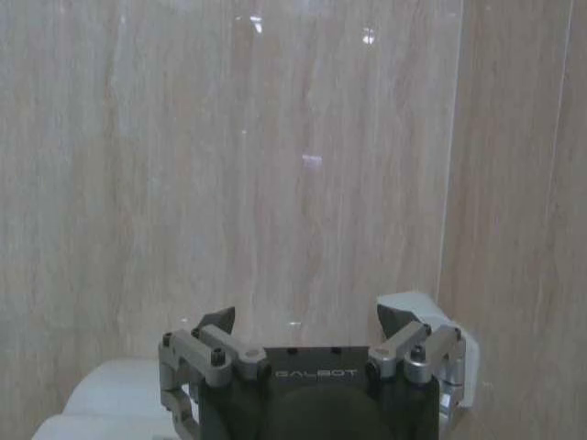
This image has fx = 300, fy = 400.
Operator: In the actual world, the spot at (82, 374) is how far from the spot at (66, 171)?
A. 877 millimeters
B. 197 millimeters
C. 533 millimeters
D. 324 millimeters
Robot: D
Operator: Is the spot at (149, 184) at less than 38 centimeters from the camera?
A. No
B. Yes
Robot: A
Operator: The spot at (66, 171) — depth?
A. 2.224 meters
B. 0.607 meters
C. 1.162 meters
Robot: B
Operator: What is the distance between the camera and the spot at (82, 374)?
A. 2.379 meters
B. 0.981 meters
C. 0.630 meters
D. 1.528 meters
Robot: C
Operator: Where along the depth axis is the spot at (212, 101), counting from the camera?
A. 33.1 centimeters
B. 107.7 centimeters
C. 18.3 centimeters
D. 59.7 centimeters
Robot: D
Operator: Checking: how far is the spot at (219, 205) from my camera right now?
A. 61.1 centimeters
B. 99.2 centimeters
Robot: A
